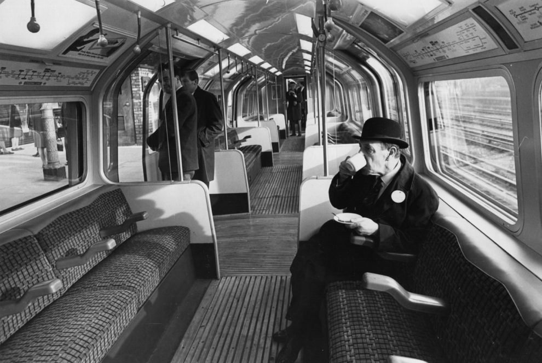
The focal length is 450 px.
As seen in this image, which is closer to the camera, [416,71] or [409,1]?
[409,1]

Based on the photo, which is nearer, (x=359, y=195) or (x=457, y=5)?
(x=457, y=5)

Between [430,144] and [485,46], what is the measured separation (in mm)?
1684

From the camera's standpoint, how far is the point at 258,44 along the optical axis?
6.26 metres

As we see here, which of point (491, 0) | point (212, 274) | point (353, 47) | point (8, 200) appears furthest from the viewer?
point (353, 47)

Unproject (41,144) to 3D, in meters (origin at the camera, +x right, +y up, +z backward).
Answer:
(-1.54, 0.25, -3.02)

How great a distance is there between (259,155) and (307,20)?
13.6 ft

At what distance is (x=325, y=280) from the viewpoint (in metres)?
2.55

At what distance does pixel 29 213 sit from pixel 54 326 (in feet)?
3.29

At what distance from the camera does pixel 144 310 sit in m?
2.63

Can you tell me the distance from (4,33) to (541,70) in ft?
8.27

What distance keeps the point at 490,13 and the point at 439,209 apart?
113 centimetres

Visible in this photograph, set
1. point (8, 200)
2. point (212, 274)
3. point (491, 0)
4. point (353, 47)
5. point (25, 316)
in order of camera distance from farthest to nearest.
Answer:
point (353, 47), point (212, 274), point (8, 200), point (25, 316), point (491, 0)

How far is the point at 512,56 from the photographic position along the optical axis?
2.04 meters

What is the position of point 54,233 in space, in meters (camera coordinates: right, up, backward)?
(-1.29, -0.31, -2.68)

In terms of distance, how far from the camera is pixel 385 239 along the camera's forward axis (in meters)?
2.29

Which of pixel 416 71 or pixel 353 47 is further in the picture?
pixel 353 47

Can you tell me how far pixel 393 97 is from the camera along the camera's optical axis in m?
5.07

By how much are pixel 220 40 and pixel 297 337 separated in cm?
371

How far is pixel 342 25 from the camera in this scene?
3904 mm

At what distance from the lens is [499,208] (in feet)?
7.95

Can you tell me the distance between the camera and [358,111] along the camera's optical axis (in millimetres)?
8258

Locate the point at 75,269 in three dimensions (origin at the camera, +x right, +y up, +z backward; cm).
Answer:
(-117, -53, -270)
